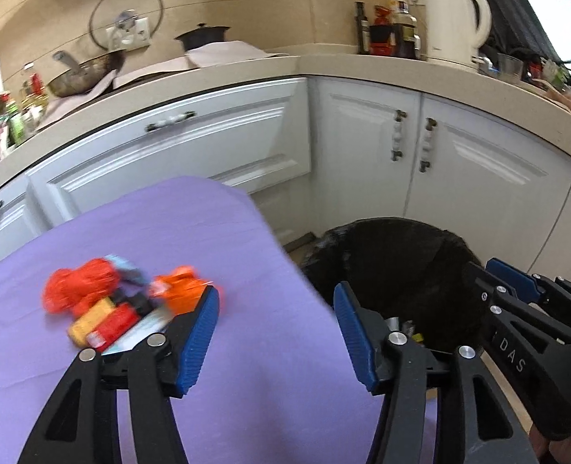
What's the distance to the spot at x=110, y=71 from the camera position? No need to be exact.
0.51 m.

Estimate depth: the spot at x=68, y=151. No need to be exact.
0.38 m.

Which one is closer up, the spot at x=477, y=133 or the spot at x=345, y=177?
The spot at x=477, y=133.

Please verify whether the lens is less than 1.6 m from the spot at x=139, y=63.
Yes.

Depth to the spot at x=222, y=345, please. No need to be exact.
0.16 m.

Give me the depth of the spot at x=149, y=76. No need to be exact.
0.48 m.

